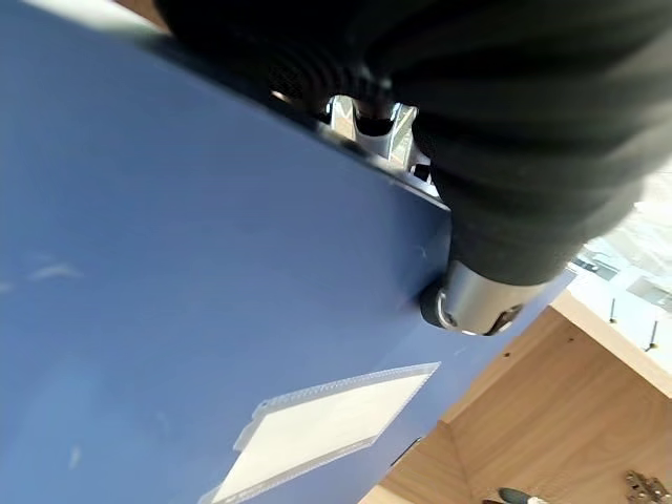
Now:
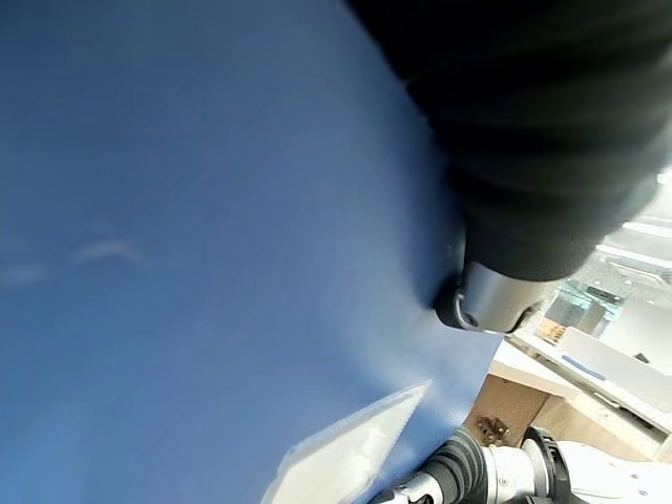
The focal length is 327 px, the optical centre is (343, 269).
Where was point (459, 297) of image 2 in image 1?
on the gripper
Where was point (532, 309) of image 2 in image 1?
on the gripper
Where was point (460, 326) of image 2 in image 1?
on the gripper
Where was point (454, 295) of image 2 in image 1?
on the gripper
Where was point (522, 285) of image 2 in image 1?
on the gripper
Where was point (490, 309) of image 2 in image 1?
on the gripper
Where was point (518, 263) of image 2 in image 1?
on the gripper
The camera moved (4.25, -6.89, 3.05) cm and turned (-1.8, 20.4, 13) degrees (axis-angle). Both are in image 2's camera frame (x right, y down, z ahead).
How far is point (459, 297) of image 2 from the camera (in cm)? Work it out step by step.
Match in image 1: it moves with the camera, so can't triangulate
Depth: about 9.3 cm
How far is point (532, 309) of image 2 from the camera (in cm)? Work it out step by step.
Match in image 1: it moves with the camera, so can't triangulate
Depth: about 8.0 cm
